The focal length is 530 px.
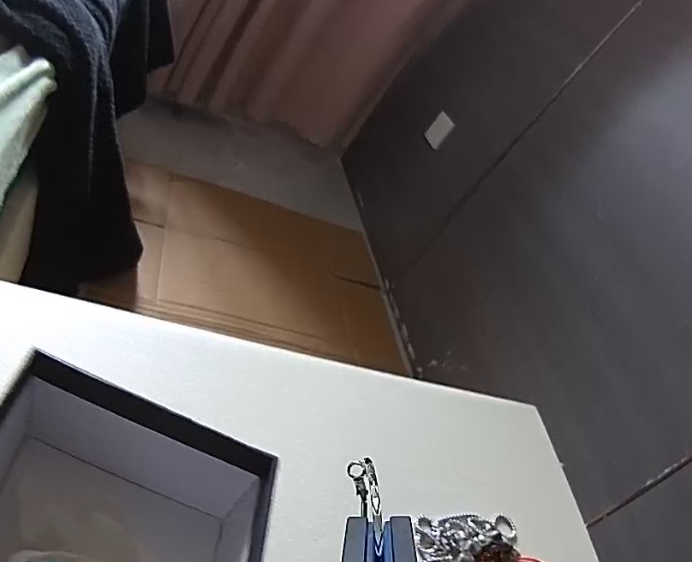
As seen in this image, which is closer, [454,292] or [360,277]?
[454,292]

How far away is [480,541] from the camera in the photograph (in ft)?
0.816

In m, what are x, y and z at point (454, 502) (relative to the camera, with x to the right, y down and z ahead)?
(0.066, 0.134, 0.296)

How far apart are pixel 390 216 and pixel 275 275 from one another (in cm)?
40.7

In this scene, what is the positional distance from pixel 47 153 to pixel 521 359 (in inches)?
31.43

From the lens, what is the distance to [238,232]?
46.69 inches

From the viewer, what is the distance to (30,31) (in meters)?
0.439

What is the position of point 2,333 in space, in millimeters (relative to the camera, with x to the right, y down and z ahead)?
(-170, 16, 222)

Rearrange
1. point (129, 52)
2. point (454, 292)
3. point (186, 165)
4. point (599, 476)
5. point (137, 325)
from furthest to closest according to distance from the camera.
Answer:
point (186, 165) → point (454, 292) → point (129, 52) → point (599, 476) → point (137, 325)

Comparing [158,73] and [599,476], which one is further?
[158,73]

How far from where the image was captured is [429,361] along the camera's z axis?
3.588 feet

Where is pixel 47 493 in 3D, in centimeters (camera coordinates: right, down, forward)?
(-12.3, 7.9, 17.7)

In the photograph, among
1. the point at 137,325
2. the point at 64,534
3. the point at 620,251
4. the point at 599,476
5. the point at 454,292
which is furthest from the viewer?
the point at 454,292

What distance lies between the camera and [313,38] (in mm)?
1420

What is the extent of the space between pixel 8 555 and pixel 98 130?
604 millimetres

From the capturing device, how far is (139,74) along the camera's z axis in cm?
96.5

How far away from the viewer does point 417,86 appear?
148.8 centimetres

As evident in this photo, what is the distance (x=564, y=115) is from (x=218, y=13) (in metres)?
0.917

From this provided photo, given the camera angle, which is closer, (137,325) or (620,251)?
(137,325)

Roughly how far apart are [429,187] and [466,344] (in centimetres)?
44.9

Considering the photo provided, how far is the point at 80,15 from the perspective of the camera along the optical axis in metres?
0.508

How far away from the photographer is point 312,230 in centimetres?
135.5

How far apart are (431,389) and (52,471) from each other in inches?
10.14
